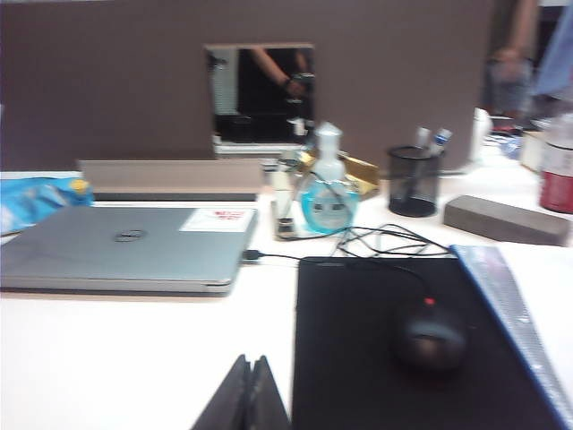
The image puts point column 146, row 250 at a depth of 51.4 cm.
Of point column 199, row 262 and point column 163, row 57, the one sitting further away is point column 163, row 57.
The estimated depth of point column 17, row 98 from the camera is 81.7 cm.
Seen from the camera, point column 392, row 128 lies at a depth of 79.4 cm.
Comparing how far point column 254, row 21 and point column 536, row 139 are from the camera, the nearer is point column 254, row 21.
